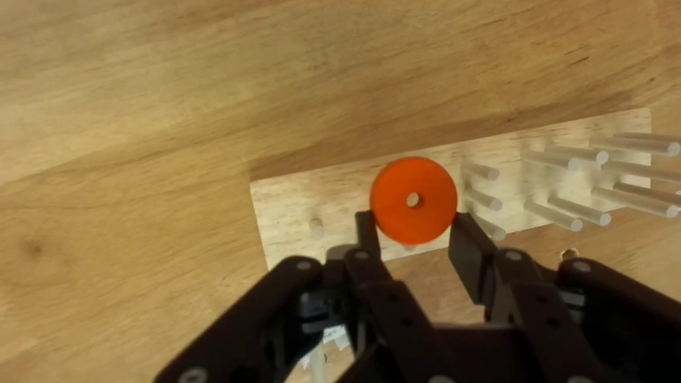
Prompt: How far from the camera would you say the lone short peg located at (317, 227) is, in cm?
Response: Around 18.8 cm

Prompt: Calculate the distance from the wooden board located at (289, 207) to the lone short peg located at (317, 227). I need it in cm.
Response: Around 1.6 cm

Prompt: Could you estimate how far the wooden board located at (289, 207) is from the camera, in cm?
Response: Around 18.8 cm

Prompt: Please compute the straight-line distance between the point at (171, 177) and the point at (107, 118). I need it in cm.
Response: Around 3.8 cm

Prompt: From this vantage point, how far off is the point at (107, 118), in cm?
Response: Around 17.7 cm

